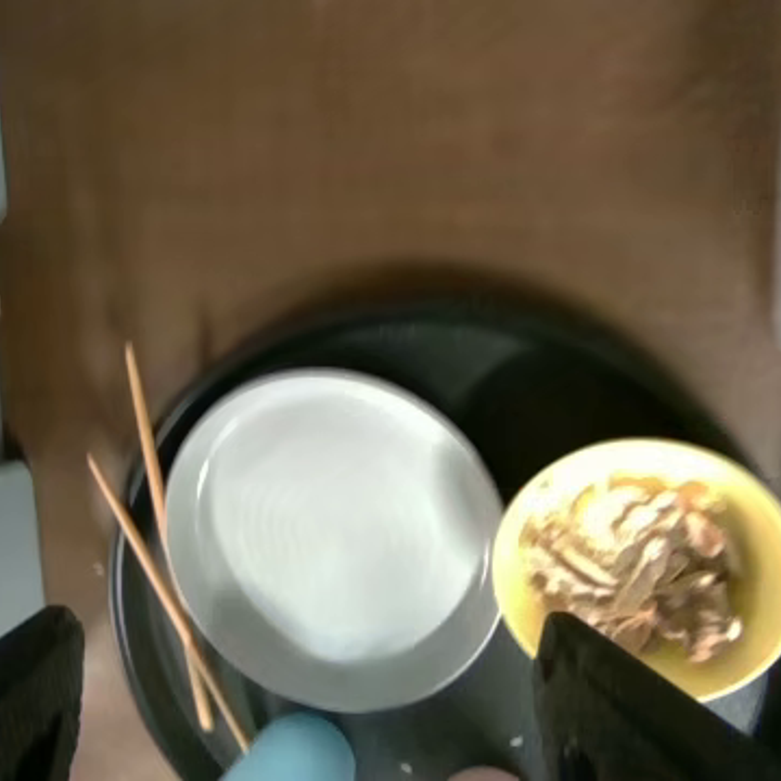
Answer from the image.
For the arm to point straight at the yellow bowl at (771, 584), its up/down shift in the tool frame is 12.9cm down.
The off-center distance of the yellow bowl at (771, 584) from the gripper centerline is 19.9cm right.
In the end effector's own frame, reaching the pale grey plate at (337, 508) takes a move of 1.7cm right, 14.9cm down and 25.3cm forward.
